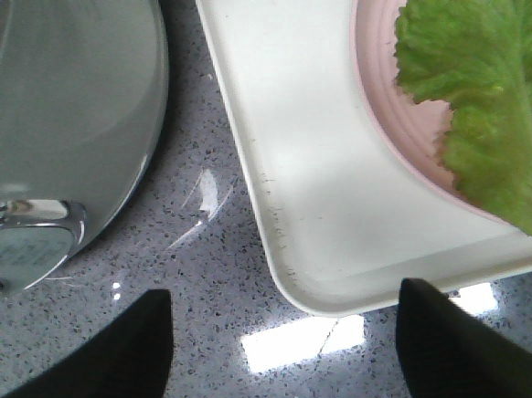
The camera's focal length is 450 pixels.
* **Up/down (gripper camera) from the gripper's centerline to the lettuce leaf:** Up
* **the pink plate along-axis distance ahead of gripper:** 5 in
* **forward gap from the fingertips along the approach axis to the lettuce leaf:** 5 in
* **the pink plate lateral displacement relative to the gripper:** Right: 3 in
